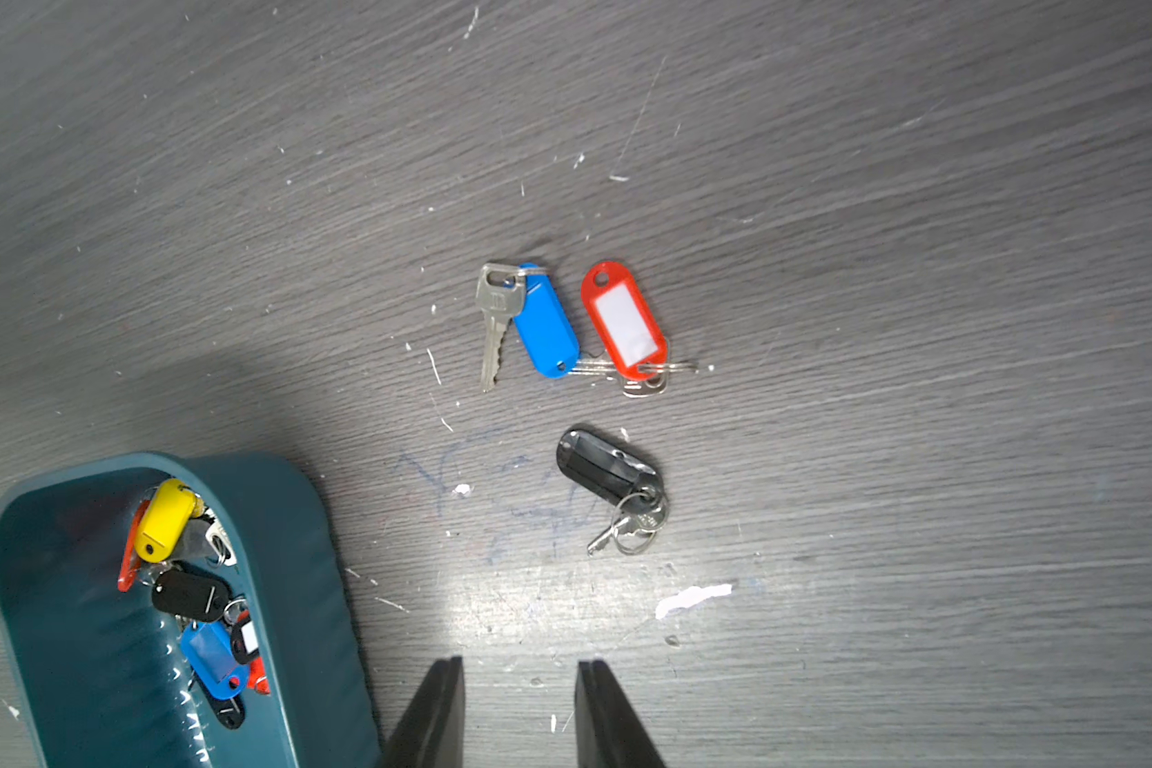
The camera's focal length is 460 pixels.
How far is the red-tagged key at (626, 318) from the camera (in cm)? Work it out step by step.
True span: about 2.2 cm
Opposite edges: (599, 333), (648, 308)
Apparent span = sqrt((648 - 599)^2 + (333 - 308)^2) = 55 px
Distance = focal length * true span / apparent span = 460 * 2.2 / 55 = 18.4 cm
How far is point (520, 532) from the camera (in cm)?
22.1
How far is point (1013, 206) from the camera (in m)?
0.15
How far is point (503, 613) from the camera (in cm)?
22.9
